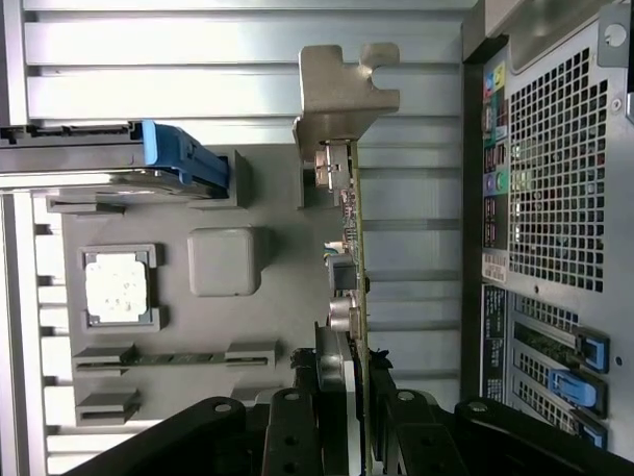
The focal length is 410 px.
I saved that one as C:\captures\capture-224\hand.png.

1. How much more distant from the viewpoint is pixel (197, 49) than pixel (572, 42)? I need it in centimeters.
Around 11.5 centimetres
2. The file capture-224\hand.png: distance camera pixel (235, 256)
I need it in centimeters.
Around 17.0 centimetres
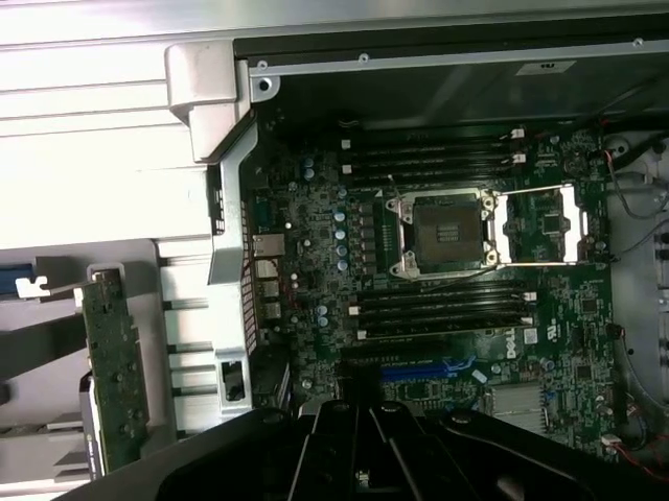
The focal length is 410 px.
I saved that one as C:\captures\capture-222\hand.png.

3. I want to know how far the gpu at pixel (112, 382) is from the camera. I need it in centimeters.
Around 30.6 centimetres
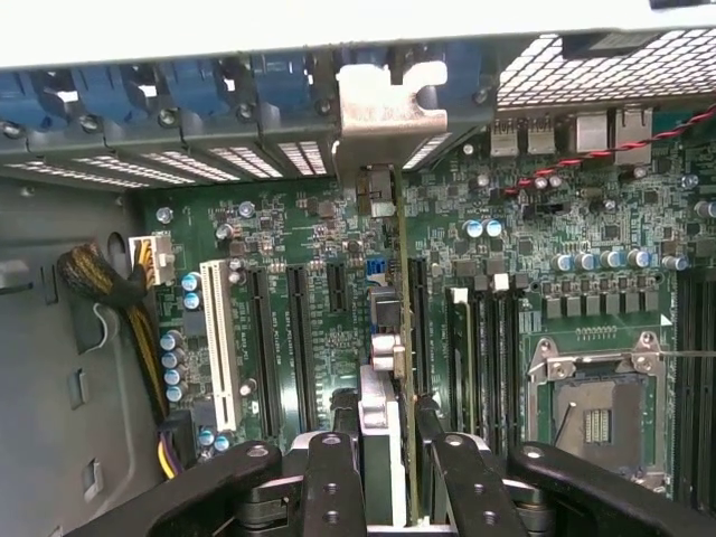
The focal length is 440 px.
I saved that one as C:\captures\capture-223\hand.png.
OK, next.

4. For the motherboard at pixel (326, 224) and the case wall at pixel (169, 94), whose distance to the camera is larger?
The motherboard
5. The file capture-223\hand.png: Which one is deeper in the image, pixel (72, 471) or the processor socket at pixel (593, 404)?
The processor socket at pixel (593, 404)
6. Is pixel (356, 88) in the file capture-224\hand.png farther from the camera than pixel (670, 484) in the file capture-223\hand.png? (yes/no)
No
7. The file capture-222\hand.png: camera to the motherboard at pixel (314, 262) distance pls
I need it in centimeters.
Around 35.1 centimetres
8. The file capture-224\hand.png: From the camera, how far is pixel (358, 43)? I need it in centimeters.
Around 30.6 centimetres
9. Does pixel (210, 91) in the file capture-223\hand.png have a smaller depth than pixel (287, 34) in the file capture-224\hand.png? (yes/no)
Yes
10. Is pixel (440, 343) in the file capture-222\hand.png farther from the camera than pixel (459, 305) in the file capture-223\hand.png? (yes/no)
Yes
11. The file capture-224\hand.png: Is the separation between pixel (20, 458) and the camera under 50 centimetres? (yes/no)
Yes
